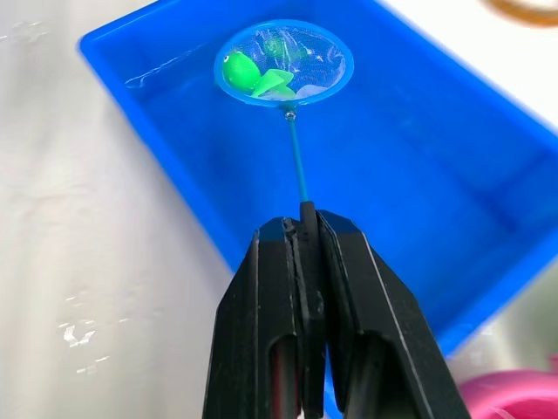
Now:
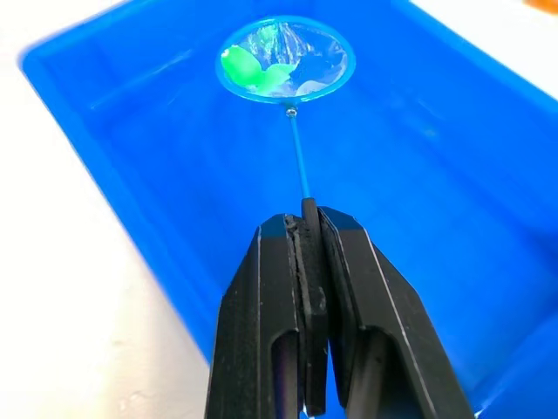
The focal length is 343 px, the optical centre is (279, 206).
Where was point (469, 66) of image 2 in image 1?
[401, 41]
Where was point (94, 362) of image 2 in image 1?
[97, 274]
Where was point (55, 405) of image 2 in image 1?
[67, 303]
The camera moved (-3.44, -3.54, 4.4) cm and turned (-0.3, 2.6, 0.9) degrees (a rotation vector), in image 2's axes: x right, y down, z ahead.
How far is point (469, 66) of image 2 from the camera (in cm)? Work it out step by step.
Match in image 1: (401, 41)
Lens distortion: small
Corrected for the turn = (401, 41) rotated by (0.3, -2.6, -0.9) degrees = (381, 39)
Disparity in x = 381 - 469 = -88 px
Pixels from centre = 381 - 279 = 102 px
Depth = (focal length * move right - pixels from centre * move ahead) / disparity = (343 * (-3.44) - 102 * 4.4) / (-88) = (-1179.92 - 448.8) / (-88) = -1628.72 / (-88) = 18.5 cm
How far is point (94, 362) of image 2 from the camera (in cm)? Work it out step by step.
Match in image 1: (97, 274)
Lens distortion: small
Corrected for the turn = (97, 274) rotated by (0.3, -2.6, -0.9) degrees = (78, 277)
Disparity in y = 277 - 362 = -85 px
Pixels from centre = 277 - 206 = 71 px
Depth = (focal length * move down - pixels from centre * move ahead) / disparity = (343 * (-3.54) - 71 * 4.4) / (-85) = (-1214.22 - 312.4) / (-85) = -1526.62 / (-85) = 18.0 cm
